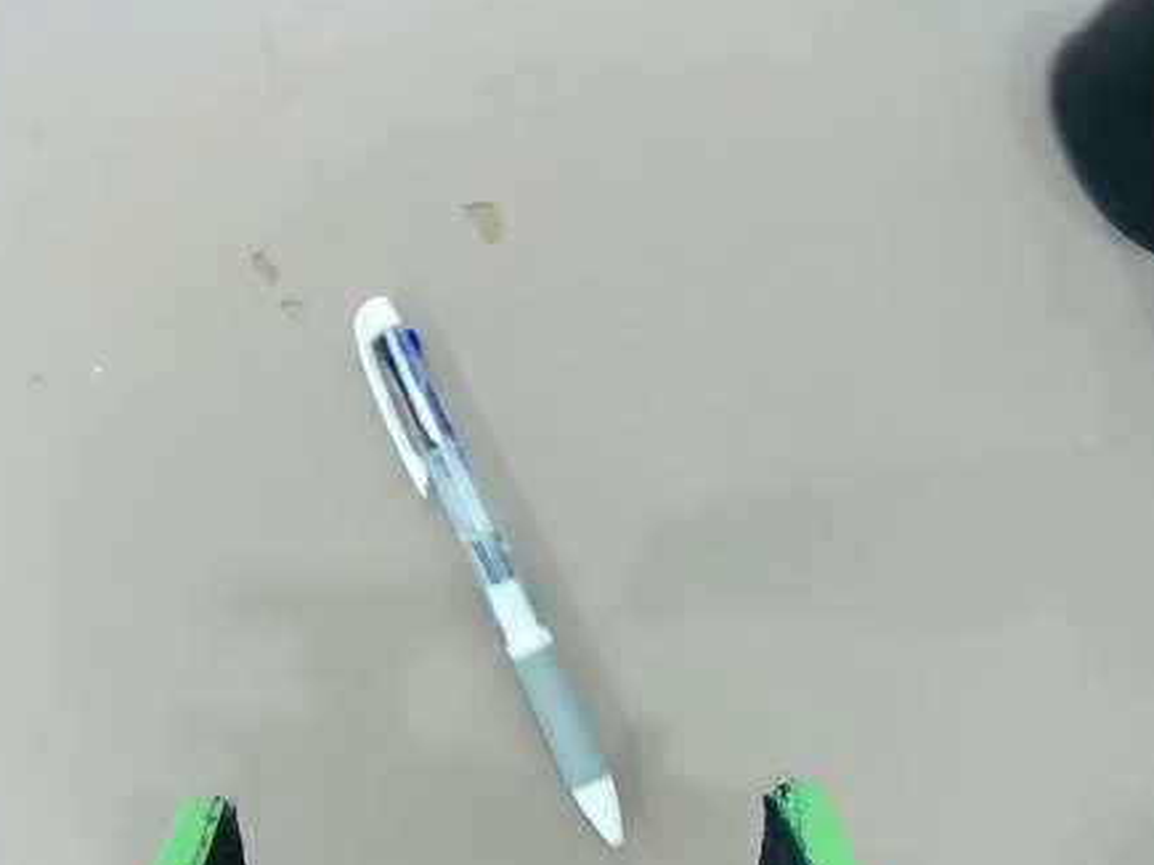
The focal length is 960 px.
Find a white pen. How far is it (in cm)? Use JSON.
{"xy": [484, 545], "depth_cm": 22.8}
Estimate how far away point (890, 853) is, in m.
0.218
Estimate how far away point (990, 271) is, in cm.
22.0
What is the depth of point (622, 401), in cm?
22.8
